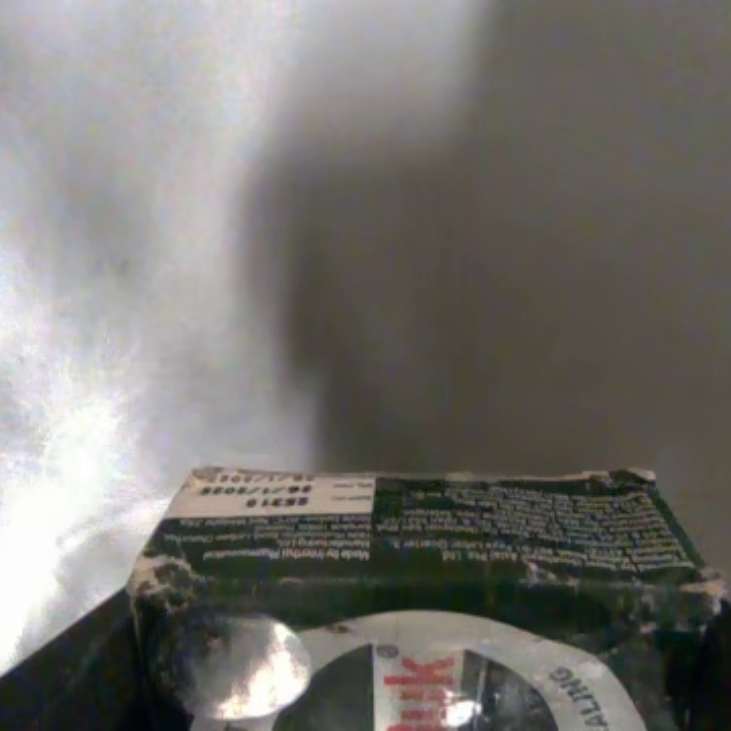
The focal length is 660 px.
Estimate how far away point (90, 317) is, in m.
0.113
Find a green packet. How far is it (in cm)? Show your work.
Location: (384, 602)
Endpoints: (130, 599), (719, 599)
Size in the image = 719 - 130 = 589 px
Physical size ≈ 6.0 cm
Depth = focal length × physical size / size in the image = 660 × 6.0 / 589 = 6.7 cm
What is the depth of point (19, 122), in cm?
10.2
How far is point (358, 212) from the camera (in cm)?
11.5
